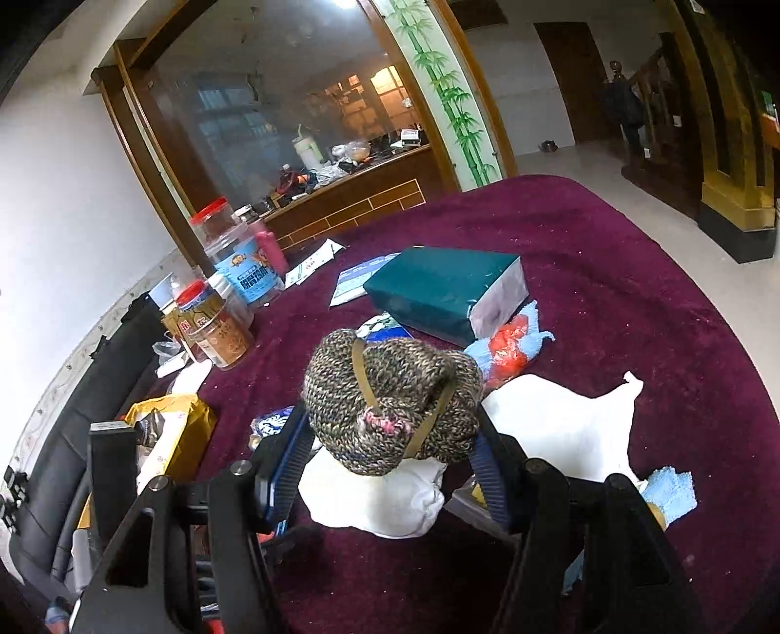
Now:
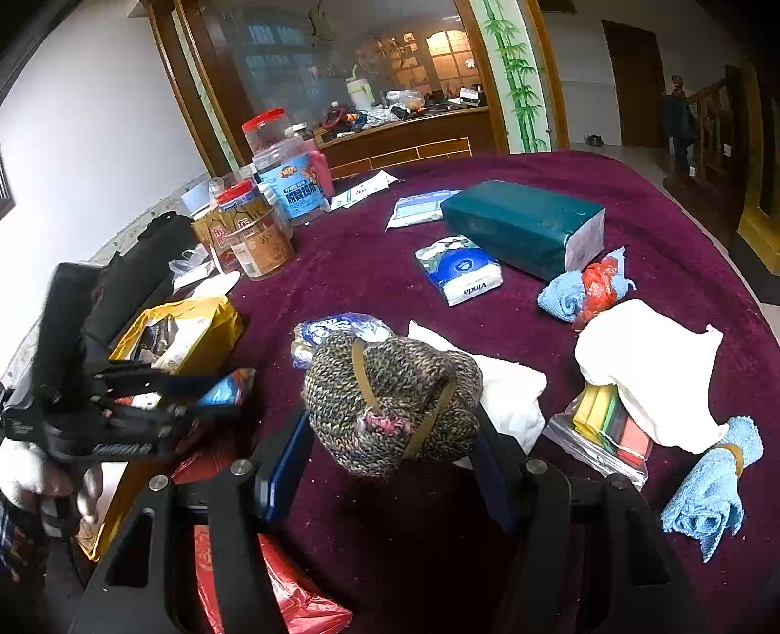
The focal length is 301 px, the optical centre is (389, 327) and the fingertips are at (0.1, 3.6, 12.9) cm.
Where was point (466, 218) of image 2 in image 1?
[386, 297]
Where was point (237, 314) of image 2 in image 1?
[209, 408]
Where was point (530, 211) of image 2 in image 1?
[437, 283]
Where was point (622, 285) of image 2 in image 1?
[532, 344]
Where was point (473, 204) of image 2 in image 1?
[391, 282]
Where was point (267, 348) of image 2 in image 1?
[233, 443]
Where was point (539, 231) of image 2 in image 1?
[444, 307]
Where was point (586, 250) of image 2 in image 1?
[503, 307]
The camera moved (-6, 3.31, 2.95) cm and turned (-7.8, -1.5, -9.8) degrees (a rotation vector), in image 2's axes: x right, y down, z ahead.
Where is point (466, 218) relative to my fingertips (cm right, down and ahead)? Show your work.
Same point in image 1: (386, 297)
Lens distortion: too large to triangulate
Depth by eye ≈ 26.1 cm
Right of the camera ≈ 7.2 cm
Down from the camera ≈ -10.2 cm
Offset = (right, down, depth) − fingertips = (7.2, -10.2, 26.1) − (0.1, 3.6, 12.9) = (7.1, -13.8, 13.2) cm
Between the fingers? no
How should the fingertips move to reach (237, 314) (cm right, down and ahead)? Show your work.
Same point in image 1: (209, 408)
Lens distortion: too large to triangulate
Depth by eye ≈ 30.2 cm
Right of the camera ≈ -16.8 cm
Down from the camera ≈ -1.5 cm
Offset = (right, down, depth) − fingertips = (-16.8, -1.5, 30.2) − (0.1, 3.6, 12.9) = (-16.9, -5.1, 17.3) cm
Between the fingers? no
